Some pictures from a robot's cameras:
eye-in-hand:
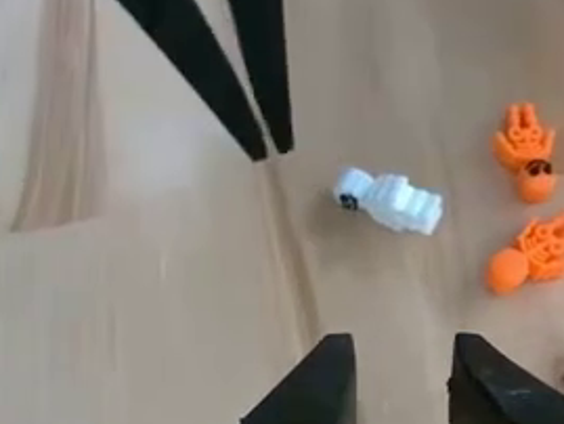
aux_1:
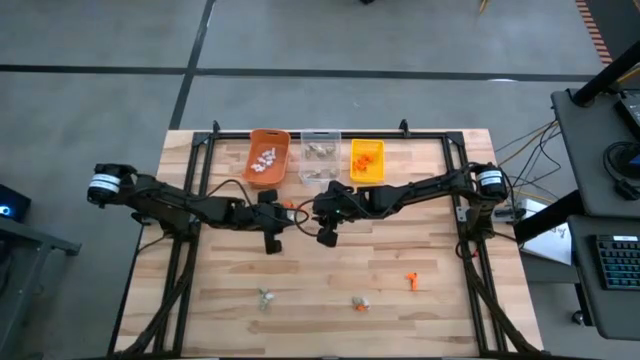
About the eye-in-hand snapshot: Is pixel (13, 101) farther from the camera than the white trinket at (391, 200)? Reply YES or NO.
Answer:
YES.
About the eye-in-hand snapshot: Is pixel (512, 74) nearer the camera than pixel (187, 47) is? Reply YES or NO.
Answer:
NO.
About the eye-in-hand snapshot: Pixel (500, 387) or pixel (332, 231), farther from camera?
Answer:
Pixel (332, 231).
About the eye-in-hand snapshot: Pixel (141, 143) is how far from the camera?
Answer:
0.246m.
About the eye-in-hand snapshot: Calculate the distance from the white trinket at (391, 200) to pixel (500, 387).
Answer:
0.131m.
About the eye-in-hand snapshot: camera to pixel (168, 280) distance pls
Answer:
0.220m.
